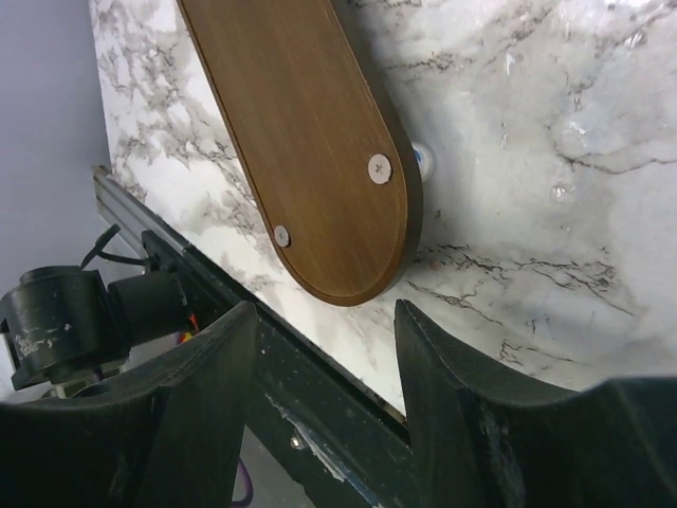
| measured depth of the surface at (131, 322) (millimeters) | 354 |
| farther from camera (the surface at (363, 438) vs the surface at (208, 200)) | surface at (208, 200) |
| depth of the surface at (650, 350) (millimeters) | 129 |
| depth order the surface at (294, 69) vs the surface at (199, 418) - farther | surface at (294, 69) |
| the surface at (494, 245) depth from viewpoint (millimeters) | 160 |
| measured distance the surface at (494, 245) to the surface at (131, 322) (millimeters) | 314 |
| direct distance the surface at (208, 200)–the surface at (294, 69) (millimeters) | 178 |
